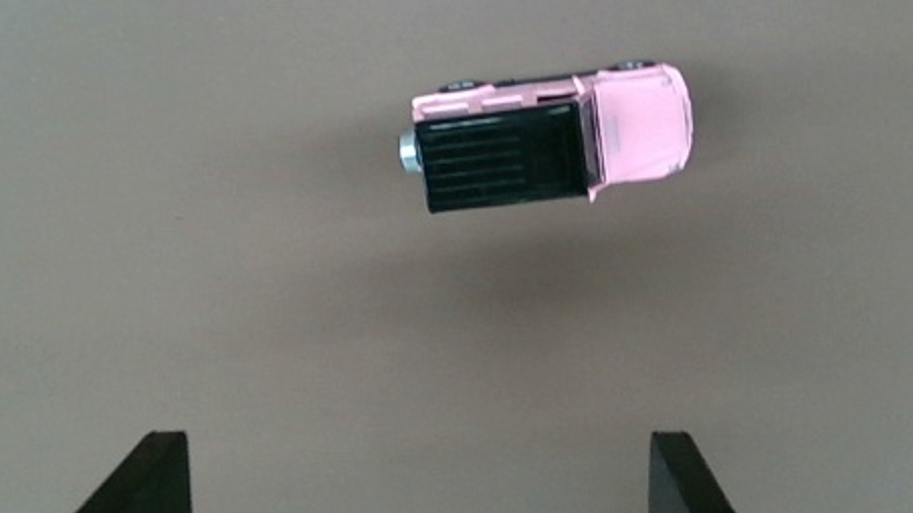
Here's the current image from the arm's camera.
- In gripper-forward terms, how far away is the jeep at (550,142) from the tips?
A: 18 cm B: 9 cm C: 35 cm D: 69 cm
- A: 18 cm
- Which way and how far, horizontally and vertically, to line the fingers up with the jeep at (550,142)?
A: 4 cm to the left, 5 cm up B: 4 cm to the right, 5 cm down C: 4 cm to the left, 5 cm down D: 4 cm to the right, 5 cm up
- D: 4 cm to the right, 5 cm up
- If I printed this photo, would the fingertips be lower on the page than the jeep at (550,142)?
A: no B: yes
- B: yes
